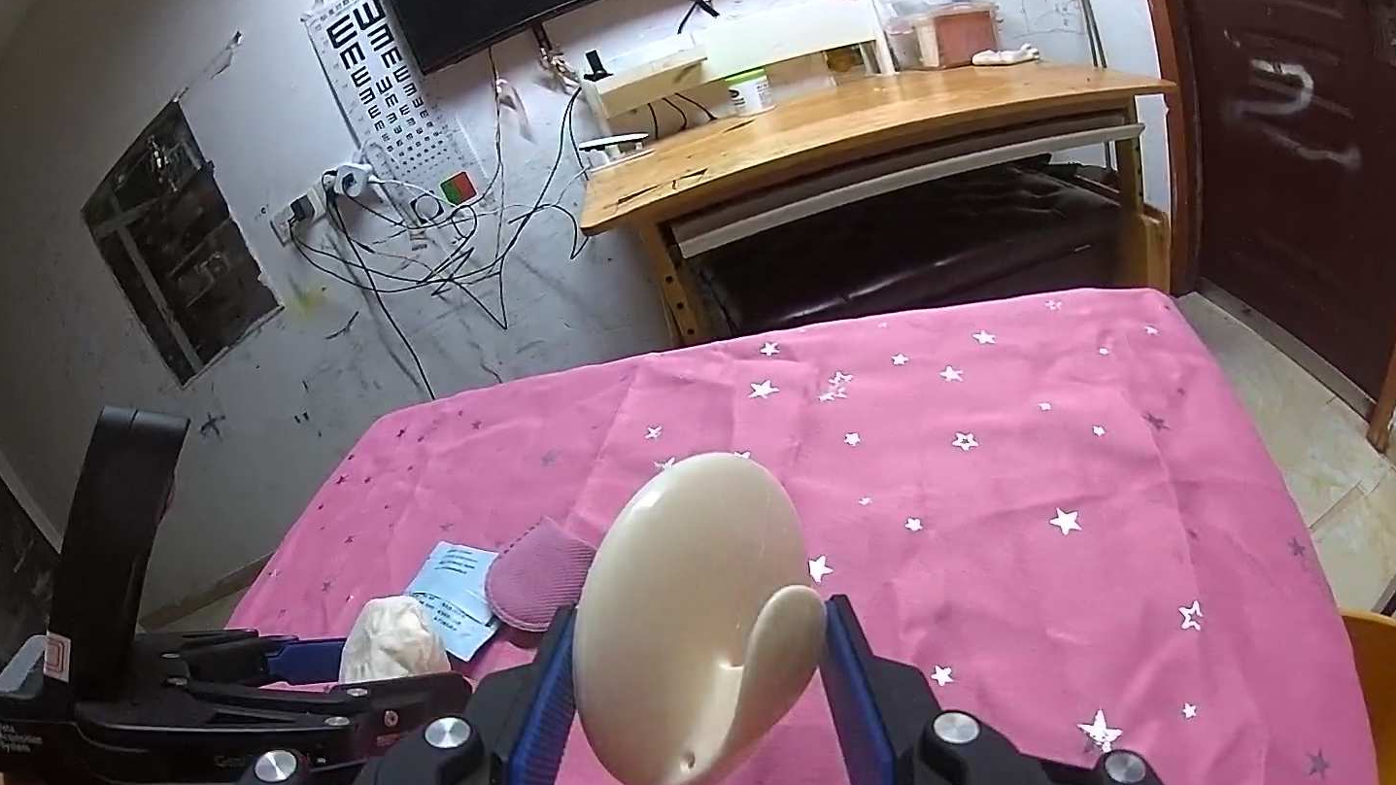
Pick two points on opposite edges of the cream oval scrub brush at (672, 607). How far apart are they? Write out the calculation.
True span ≈ 5.0 cm
Edge pixels: (601, 542), (788, 712)
Span in pixels = √((788 - 601)² + (712 - 542)²) = 253 px
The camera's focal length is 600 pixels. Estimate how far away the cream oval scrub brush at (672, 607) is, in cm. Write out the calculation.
Distance = focal length · true span / span in pixels = 600 · 5.0 / 253 = 11.9 cm
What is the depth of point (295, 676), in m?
0.193
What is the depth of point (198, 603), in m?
1.971
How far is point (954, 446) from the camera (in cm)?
22.0
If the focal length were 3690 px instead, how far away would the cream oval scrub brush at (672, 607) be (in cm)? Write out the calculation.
Distance = focal length · true span / span in pixels = 3690 · 5.0 / 253 = 72.9 cm
